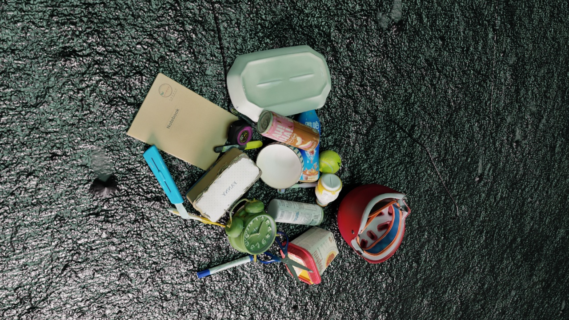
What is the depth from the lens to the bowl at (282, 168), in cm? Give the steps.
Edge pixels: (256, 163), (303, 163)
Actual size across the line of sight ≈ 11.6 cm
Size in pixels = 303 - 256 = 47 px
Focal length ≈ 410 px
Depth = focal length * actual size / size in pixels = 410 * 11.6 / 47 = 101.2 cm
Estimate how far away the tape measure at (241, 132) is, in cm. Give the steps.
Edge pixels: (240, 119), (240, 145)
Actual size across the line of sight ≈ 6.0 cm
Size in pixels = 145 - 119 = 26 px
Depth = focal length * actual size / size in pixels = 410 * 6.0 / 26 = 94.6 cm
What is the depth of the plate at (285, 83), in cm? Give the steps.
Edge pixels: (228, 92), (329, 73)
Actual size across the line of sight ≈ 24.1 cm
Size in pixels = sqrt((329 - 228)^2 + (92 - 73)^2) = 103 px
Depth = focal length * actual size / size in pixels = 410 * 24.1 / 103 = 95.9 cm
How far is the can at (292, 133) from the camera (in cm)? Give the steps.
Edge pixels: (258, 120), (318, 143)
Actual size across the line of sight ≈ 14.8 cm
Size in pixels = sqrt((318 - 258)^2 + (143 - 120)^2) = 64 px
Depth = focal length * actual size / size in pixels = 410 * 14.8 / 64 = 94.8 cm
